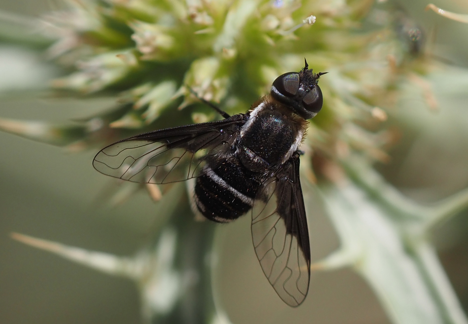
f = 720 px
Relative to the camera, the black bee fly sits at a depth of five centimetres.
